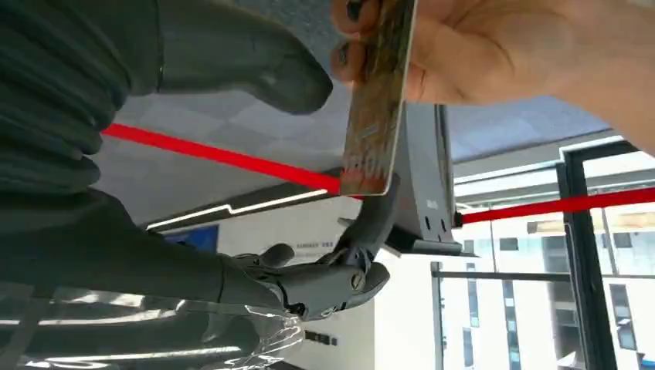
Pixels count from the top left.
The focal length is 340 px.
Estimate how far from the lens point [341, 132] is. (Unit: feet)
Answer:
8.4 feet
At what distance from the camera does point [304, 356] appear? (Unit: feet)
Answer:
10.7 feet
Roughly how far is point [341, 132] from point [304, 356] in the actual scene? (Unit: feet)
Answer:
7.2 feet
